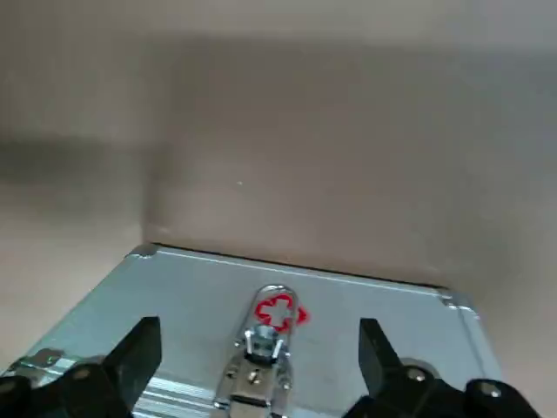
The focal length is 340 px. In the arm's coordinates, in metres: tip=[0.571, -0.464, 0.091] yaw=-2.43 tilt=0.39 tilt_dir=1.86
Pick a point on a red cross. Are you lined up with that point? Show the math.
Red cross: at (278, 313)
Where the gripper would land: (292, 224)
Offset right in the image ≈ 0.000 m
Offset up in the image ≈ -0.024 m
Image right, in the arm's axes = (cos(yaw), sin(yaw)) = (cos(-2.43), sin(-2.43)) = (-0.757, -0.653)
Image up, in the arm's axes = (-sin(yaw), cos(yaw)) = (0.653, -0.757)
Move = offset right × image right + offset up × image up = 0.000 × (-0.757, -0.653) + (-0.024) × (0.653, -0.757) = (-0.016, 0.018) m
Goal = tip + move = (0.571, -0.464) + (-0.016, 0.018) = (0.555, -0.446) m
Distance to move = √((-0.016)² + 0.018²) = 0.024 m
Lined up (within 0.02 m)? 0.024 ≥ 0.02, so no
